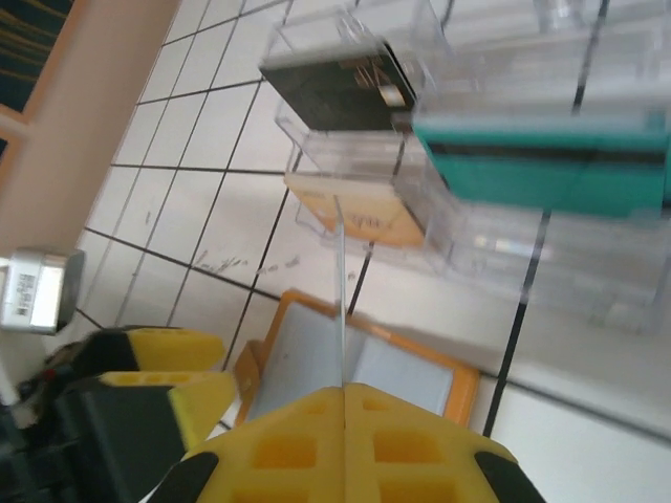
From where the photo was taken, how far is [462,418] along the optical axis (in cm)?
19.0

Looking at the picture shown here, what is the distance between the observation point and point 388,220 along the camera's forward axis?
0.23 meters

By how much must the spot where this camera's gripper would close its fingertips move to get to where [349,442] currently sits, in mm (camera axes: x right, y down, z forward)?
(0, -5, -27)

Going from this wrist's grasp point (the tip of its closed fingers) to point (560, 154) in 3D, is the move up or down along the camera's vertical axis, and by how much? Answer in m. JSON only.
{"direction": "up", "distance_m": 0.071}

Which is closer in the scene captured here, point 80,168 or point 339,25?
point 339,25

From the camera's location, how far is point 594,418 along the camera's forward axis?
171 millimetres

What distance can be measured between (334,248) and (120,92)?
21.46 inches

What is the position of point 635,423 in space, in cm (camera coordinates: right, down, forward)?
(11.9, 6.7, 16.3)

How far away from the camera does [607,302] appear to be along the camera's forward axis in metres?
0.18

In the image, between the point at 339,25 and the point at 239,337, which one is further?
the point at 339,25

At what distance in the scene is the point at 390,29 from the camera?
12.64 inches

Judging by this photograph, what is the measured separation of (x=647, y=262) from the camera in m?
0.18

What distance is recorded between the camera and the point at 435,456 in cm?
6.6

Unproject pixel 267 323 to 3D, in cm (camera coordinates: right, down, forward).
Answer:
(-5.0, 5.0, 30.7)

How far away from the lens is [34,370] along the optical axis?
21.5 centimetres

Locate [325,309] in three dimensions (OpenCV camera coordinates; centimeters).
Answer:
(-0.6, 3.5, 27.3)

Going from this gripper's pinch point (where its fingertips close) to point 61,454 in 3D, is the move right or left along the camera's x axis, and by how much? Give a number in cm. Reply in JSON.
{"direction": "left", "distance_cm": 12.2}

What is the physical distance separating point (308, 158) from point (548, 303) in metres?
0.21

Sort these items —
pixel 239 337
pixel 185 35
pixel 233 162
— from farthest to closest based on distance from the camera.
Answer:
1. pixel 185 35
2. pixel 233 162
3. pixel 239 337

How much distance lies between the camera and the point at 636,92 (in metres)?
0.20

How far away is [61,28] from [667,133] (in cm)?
73.4

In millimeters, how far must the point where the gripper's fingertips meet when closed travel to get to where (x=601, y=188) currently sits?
127

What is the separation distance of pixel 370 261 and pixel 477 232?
0.230 feet

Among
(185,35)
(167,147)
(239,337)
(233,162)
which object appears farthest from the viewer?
(185,35)

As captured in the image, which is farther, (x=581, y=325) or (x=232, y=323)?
(x=232, y=323)

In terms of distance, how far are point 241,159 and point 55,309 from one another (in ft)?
0.77

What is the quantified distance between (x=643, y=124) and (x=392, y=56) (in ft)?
0.32
